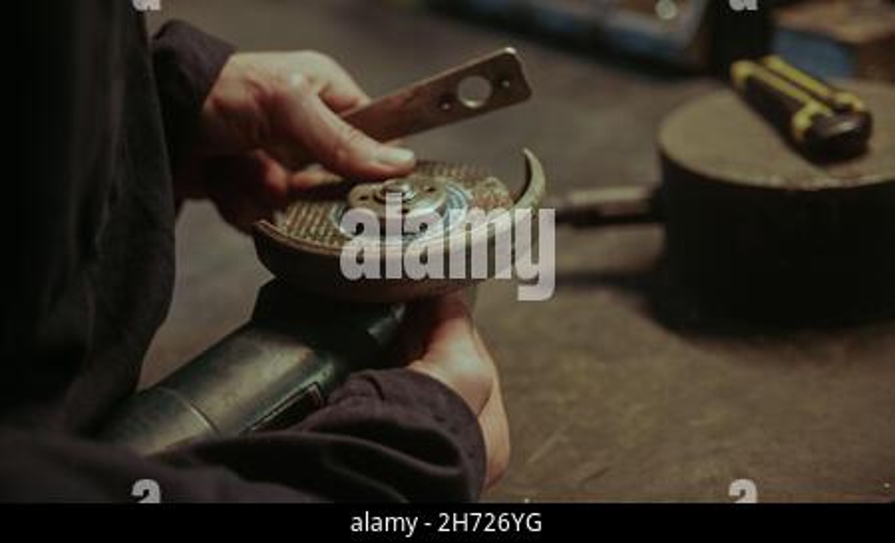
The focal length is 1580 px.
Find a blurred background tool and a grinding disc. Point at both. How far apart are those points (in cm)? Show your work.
Blurred background tool: at (804, 108), depth ≈ 88.7 cm
Grinding disc: at (424, 189), depth ≈ 73.8 cm
Difference in the image plane ≈ 21.7 cm
Depth difference = 88.7 - 73.8 = 14.9 cm
Distance = sqrt(difference in the image plane^2 + depth difference^2) = sqrt(21.7^2 + 14.9^2) = 26.3 cm
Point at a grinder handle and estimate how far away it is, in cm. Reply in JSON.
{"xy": [257, 372], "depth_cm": 68.6}
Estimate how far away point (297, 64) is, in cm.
85.6
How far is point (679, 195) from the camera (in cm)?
89.0
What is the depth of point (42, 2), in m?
0.549
